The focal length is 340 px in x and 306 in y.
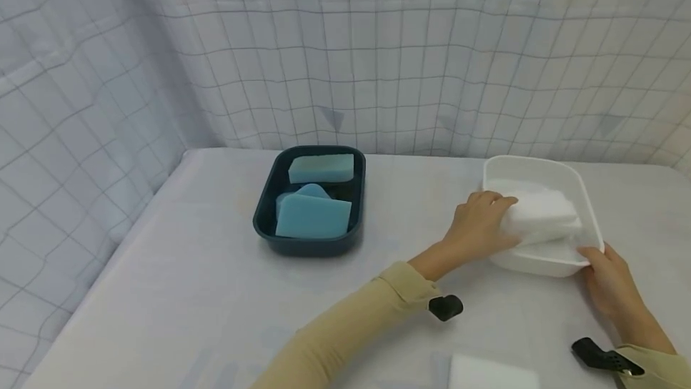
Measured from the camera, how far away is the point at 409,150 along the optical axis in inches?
30.29

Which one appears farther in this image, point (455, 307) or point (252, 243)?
point (252, 243)

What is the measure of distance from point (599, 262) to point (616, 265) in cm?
2.7

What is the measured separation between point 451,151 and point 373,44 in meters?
0.317

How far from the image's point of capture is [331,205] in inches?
20.34

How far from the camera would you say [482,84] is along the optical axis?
63.0 cm

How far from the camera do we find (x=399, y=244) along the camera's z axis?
1.807 ft

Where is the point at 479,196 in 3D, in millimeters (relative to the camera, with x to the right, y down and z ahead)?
(189, 2, 467)

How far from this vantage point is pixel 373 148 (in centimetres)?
76.8

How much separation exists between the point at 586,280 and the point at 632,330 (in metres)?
0.106

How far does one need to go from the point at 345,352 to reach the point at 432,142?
56.6cm

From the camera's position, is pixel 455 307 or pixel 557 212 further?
pixel 557 212

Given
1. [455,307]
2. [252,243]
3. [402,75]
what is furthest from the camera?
[402,75]

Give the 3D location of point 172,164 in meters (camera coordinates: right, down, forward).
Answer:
(-0.340, -0.065, 0.705)

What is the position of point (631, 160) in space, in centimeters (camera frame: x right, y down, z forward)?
(61.7, -8.1, 69.3)

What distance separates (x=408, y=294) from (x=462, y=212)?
15.9 centimetres

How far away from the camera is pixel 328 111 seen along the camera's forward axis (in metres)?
0.702

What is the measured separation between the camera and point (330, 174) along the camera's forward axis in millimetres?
552

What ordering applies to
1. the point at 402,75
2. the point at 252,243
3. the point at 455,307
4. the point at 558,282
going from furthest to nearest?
1. the point at 402,75
2. the point at 252,243
3. the point at 558,282
4. the point at 455,307

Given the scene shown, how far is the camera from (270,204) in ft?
1.777

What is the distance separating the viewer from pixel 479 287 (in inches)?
18.91

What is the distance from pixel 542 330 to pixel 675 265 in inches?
10.32
